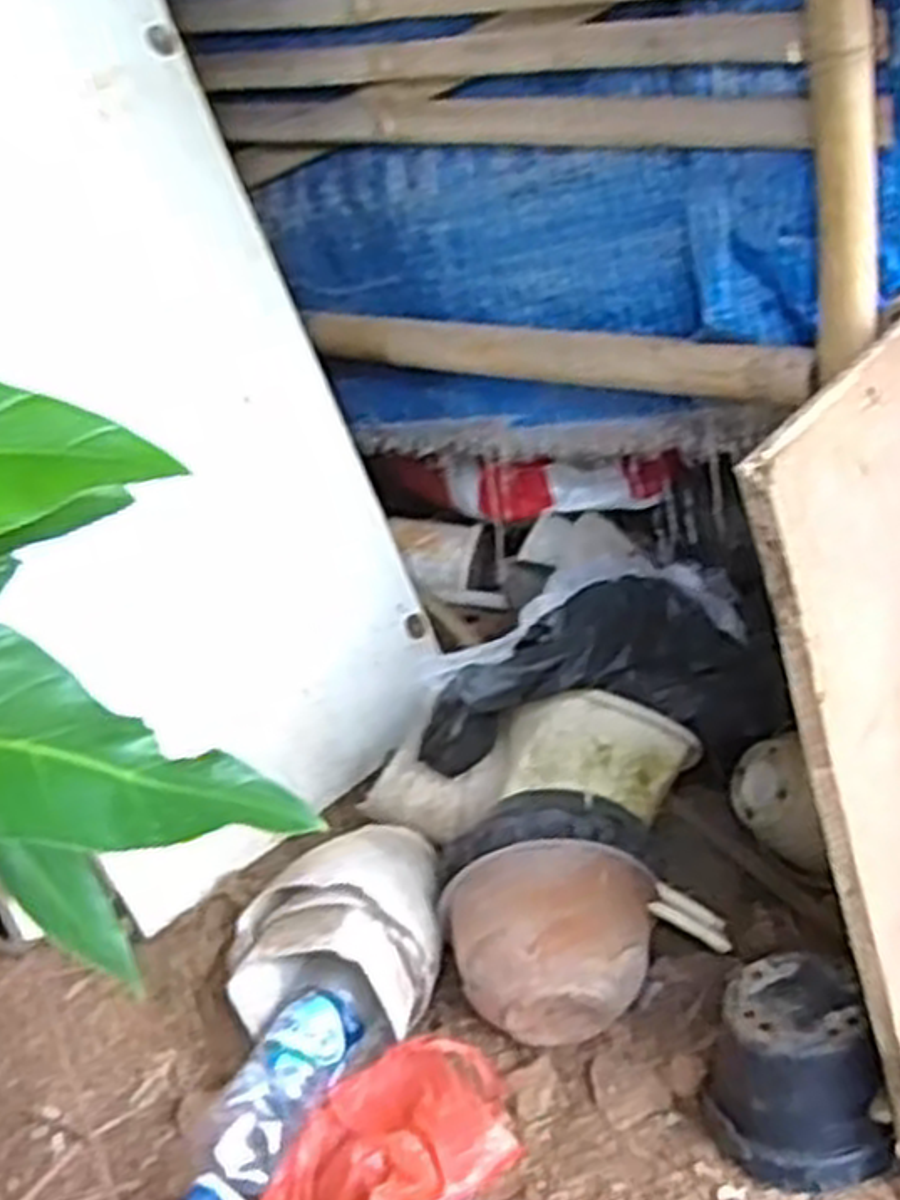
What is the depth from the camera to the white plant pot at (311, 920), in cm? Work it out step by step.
Edges: (227, 955), (442, 955)
Physical size across the line of sight ≈ 22.1 cm
Size in pixels = 442 - 227 = 215 px
Focal length ≈ 1240 px
Distance = focal length · physical size / size in pixels = 1240 · 22.1 / 215 = 127.5 cm
